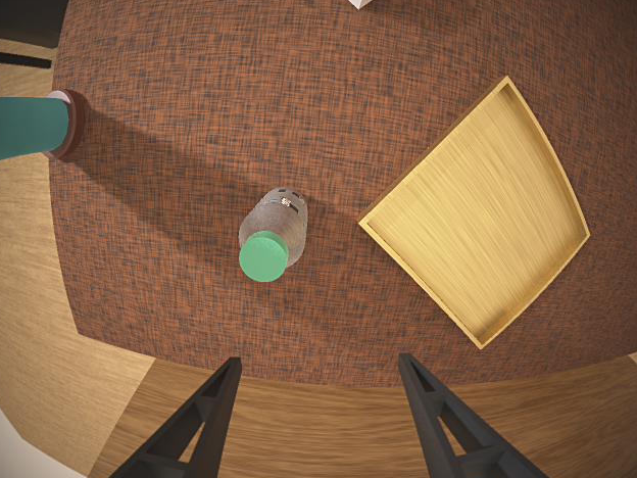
What is the depth value of the tray located at column 482, row 214? Give it in inches.
=> 12.0 inches.
Find the distance between pixel column 619, row 146 and the camera. Give it in inches.
=> 10.7 inches.
Can you tell how far the bottle located at column 274, row 234 is from the camera? Give it in inches.
=> 7.3 inches.
how far away is pixel column 462, row 318 from the camera in this shot
Give it in inches.
=> 13.7 inches.
Compute the depth difference, pixel column 216, row 343 minus pixel column 429, row 239. Give it in inches.
=> 1.9 inches.
Say whether pixel column 520, row 389 is located less than 10 inches from the camera that shot this. Answer yes or no.
=> No.
camera to pixel column 292, row 160 distance pls
Give it in inches.
=> 11.3 inches.
